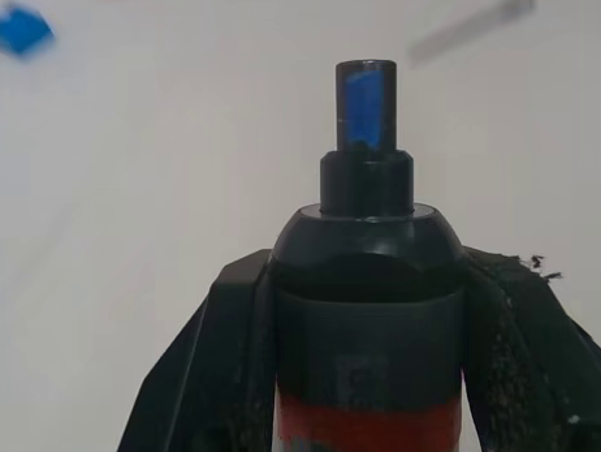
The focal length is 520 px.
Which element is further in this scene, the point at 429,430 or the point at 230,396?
the point at 429,430

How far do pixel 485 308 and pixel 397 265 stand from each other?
1.5 cm

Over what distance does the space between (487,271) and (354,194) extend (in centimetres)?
2.4

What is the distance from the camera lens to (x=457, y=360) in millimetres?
86

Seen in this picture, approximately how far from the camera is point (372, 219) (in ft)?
0.274

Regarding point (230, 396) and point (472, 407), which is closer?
point (230, 396)

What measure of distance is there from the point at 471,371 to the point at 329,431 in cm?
2.5

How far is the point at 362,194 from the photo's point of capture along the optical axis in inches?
3.29

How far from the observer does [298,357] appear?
0.086 metres

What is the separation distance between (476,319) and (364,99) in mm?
40

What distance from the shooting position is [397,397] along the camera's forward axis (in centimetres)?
8.1

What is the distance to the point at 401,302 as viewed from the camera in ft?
0.259

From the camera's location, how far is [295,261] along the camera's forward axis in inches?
3.33

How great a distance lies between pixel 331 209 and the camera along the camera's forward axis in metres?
0.087

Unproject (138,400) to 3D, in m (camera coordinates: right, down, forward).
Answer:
(-0.021, 0.022, 0.066)

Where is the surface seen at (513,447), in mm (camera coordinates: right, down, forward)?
(29, 30, 69)

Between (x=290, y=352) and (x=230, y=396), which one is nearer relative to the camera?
(x=230, y=396)

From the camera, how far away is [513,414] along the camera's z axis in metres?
0.068

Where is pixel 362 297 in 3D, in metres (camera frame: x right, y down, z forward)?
(0.009, 0.011, 0.079)
